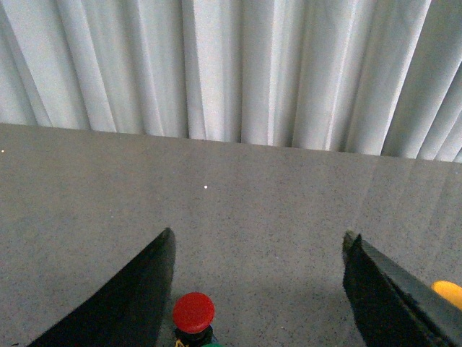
- Excluding the object nearer the left edge of the view, which one remains, the red cap at <195, 309> or the yellow button at <450, 290>?
- the yellow button
- Suppose the yellow button at <450, 290> is dragged straight away from the red cap at <195, 309>. Which way does it move in the camera's view, right or left?
- right
